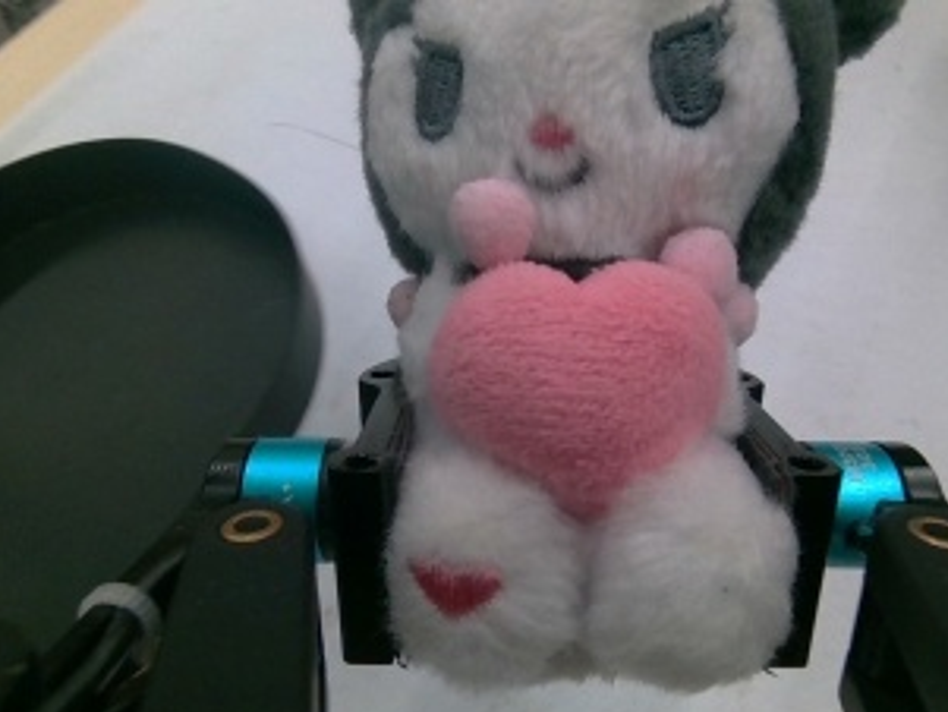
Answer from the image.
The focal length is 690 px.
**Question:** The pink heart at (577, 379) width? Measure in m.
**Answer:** 0.021 metres.

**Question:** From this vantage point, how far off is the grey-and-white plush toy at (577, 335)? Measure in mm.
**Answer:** 53 millimetres.

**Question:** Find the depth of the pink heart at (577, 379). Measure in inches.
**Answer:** 2.0 inches.

